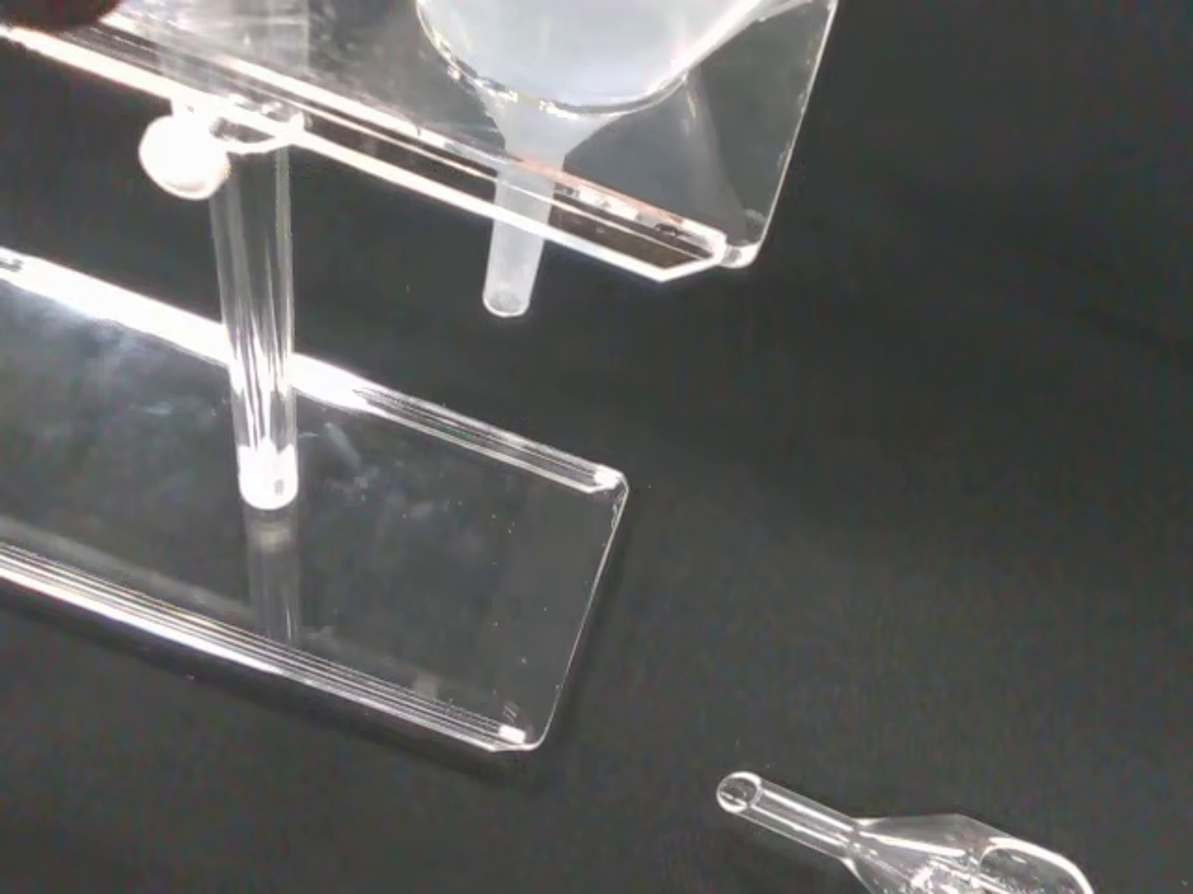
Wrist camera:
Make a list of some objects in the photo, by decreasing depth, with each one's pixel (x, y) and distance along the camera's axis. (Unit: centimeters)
- clear acrylic stand: [222, 490]; 33.5 cm
- translucent plastic funnel: [951, 853]; 30.1 cm
- clear glass tube: [250, 215]; 23.4 cm

